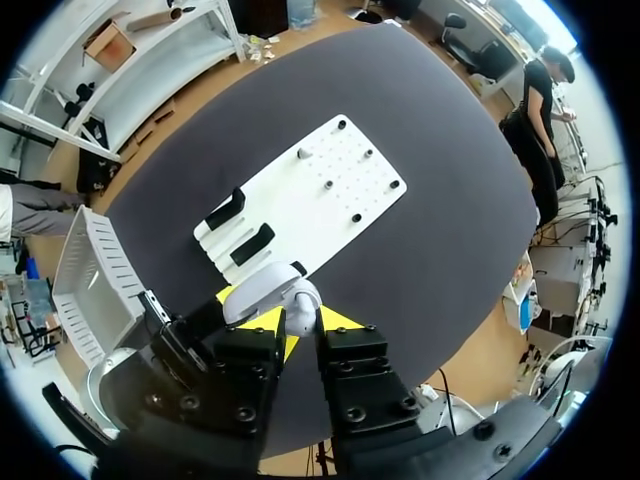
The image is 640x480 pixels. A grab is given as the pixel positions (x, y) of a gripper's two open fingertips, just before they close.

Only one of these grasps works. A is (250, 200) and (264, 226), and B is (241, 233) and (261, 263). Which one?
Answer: B

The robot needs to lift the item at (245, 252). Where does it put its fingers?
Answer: [[246, 233], [265, 257]]

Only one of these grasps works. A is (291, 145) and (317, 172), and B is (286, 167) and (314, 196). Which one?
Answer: A

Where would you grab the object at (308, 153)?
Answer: [[293, 142], [316, 175]]

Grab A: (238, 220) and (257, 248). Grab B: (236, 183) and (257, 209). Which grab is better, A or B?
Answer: B

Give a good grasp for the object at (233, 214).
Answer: [[221, 200], [238, 223]]

